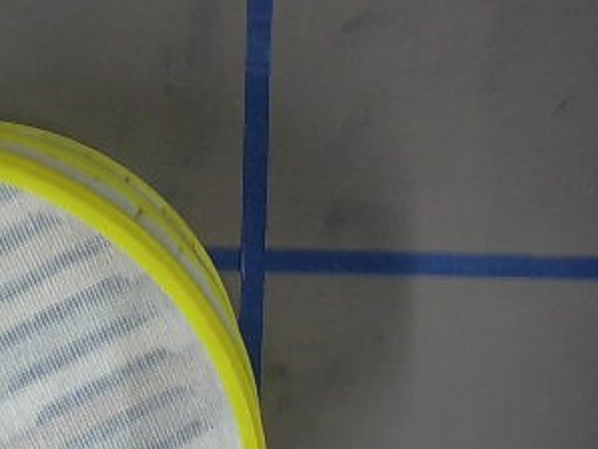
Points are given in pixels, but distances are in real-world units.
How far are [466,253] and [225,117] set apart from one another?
4.52 inches

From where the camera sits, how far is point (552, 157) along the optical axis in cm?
39.0

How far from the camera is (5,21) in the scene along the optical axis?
0.364 m

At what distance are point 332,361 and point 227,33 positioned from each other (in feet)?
0.467

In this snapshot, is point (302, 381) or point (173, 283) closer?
point (173, 283)

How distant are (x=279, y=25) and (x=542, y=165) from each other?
0.401 feet

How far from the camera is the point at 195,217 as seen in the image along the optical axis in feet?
1.242

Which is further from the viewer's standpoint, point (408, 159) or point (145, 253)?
point (408, 159)

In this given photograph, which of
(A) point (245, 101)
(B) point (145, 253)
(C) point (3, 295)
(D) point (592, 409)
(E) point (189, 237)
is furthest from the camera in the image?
(D) point (592, 409)

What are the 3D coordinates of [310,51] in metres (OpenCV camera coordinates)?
(0.004, -0.069, 0.376)

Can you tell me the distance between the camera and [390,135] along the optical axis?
0.383m

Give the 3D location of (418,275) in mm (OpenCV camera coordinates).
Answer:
(50, 21, 391)

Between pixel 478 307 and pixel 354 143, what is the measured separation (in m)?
0.087

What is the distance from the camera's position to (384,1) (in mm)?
377

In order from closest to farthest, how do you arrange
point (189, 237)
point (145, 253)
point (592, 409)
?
point (145, 253)
point (189, 237)
point (592, 409)

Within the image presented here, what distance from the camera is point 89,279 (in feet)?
0.958

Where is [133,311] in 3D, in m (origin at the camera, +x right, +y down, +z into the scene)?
(-0.053, 0.028, 0.294)

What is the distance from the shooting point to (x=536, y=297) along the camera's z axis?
0.396 meters

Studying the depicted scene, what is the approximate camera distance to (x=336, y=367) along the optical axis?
0.392 meters

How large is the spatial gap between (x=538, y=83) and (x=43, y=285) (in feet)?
0.709

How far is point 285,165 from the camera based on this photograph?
38.0 centimetres

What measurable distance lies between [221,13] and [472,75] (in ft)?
0.342
